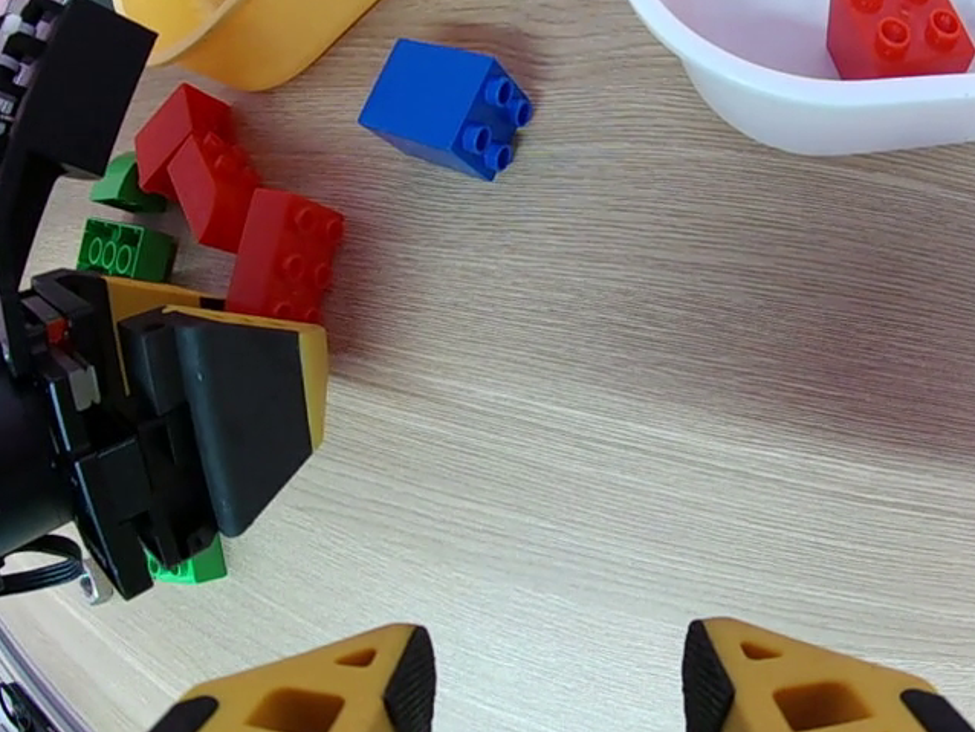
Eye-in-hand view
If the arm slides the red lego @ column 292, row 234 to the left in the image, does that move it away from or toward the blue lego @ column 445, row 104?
away from
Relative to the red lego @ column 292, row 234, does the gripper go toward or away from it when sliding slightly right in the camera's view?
away from
